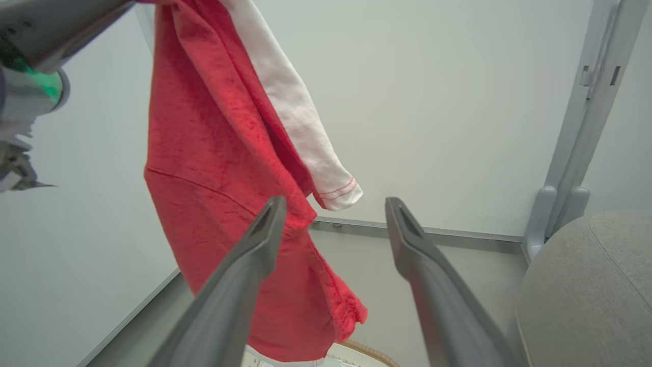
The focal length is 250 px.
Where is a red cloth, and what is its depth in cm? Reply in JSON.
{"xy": [225, 163], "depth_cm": 15.5}
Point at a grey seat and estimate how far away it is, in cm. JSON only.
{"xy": [582, 306], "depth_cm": 28.7}
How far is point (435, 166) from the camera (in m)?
0.66
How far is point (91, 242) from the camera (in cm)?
52.9
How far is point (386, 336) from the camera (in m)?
0.58
